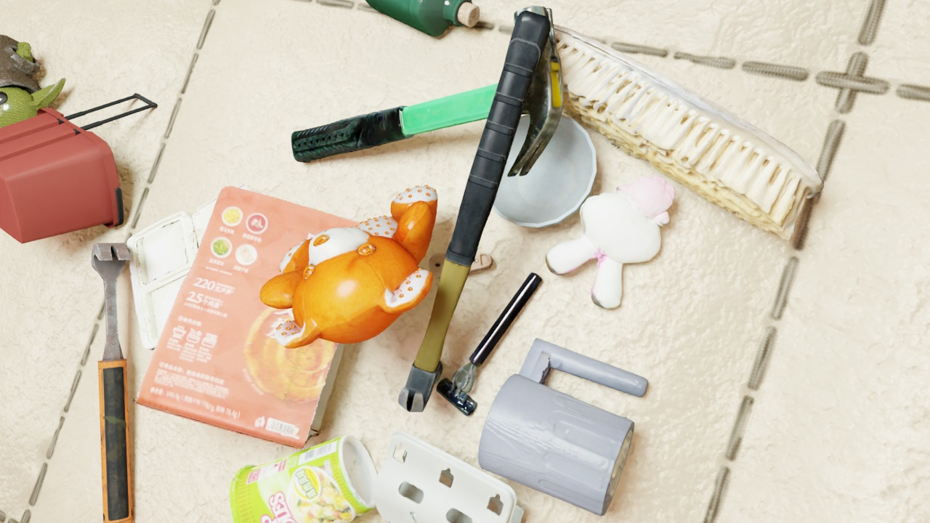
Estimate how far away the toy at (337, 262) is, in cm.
55.3
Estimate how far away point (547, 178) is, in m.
0.59
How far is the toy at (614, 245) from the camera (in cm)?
56.8
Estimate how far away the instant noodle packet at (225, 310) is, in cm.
64.3
